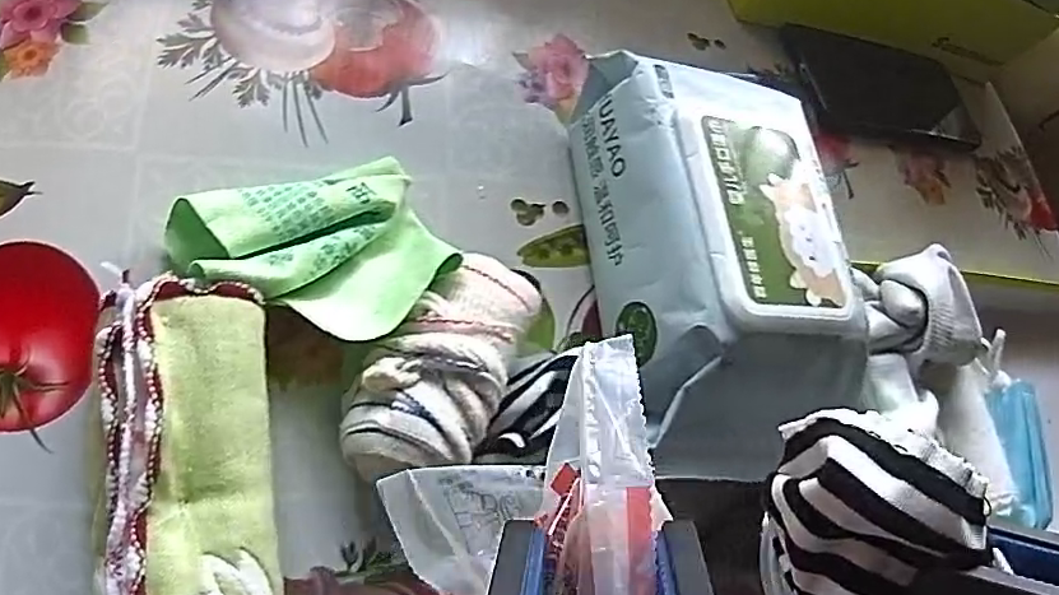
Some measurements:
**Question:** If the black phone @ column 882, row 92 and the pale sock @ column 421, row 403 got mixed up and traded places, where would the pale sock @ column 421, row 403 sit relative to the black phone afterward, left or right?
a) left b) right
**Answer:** b) right

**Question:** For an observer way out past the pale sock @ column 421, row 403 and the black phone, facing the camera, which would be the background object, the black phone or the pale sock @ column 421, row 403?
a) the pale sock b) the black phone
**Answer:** a) the pale sock

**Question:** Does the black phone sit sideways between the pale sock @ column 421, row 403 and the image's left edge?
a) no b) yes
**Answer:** a) no

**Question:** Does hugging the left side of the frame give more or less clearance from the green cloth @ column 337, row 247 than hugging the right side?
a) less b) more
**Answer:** a) less

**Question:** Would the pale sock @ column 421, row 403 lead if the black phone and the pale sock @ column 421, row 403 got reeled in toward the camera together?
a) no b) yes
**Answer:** b) yes

